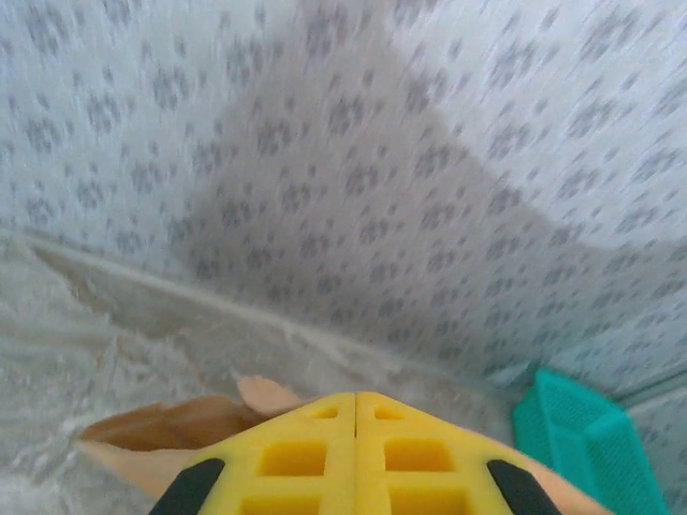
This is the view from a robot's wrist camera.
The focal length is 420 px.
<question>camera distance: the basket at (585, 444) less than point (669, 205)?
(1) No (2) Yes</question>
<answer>(1) No</answer>
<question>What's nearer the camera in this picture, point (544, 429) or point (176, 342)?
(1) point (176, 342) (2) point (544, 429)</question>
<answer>(1) point (176, 342)</answer>
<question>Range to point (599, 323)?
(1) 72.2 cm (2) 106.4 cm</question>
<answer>(1) 72.2 cm</answer>
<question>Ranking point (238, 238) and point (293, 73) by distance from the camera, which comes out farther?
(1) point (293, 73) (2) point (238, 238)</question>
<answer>(2) point (238, 238)</answer>
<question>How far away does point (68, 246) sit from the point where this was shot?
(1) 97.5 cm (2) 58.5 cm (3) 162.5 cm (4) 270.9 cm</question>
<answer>(2) 58.5 cm</answer>
